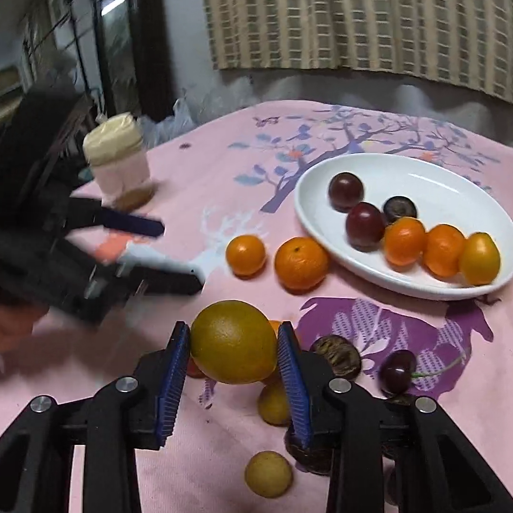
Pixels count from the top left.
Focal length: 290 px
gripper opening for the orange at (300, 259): 4.3 centimetres
